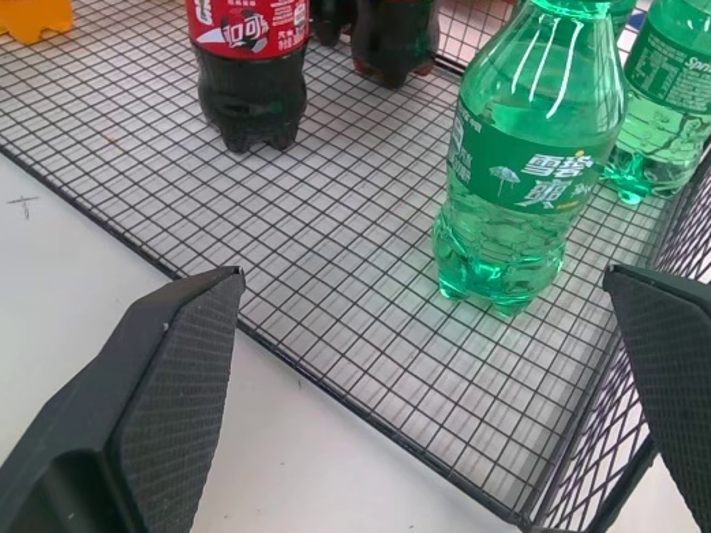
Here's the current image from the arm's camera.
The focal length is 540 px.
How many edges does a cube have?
A cube has twelve edges.
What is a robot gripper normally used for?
Grasping and moving objects
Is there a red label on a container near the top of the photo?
Yes, a container near the top has a red label.
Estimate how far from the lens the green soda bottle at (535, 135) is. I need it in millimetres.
185 mm.
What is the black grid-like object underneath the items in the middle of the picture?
A wire mesh basket or tray
